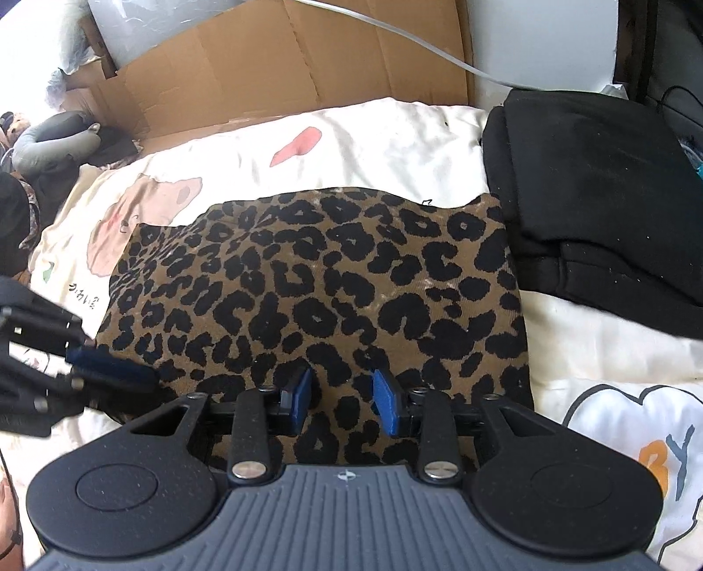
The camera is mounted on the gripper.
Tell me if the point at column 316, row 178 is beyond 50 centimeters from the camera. no
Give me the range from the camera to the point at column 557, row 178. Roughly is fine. 19 centimeters.
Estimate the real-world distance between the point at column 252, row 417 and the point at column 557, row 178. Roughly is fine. About 24 centimeters apart.
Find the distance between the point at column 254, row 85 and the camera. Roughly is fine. Around 44 centimeters.
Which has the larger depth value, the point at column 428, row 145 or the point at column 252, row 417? the point at column 428, row 145
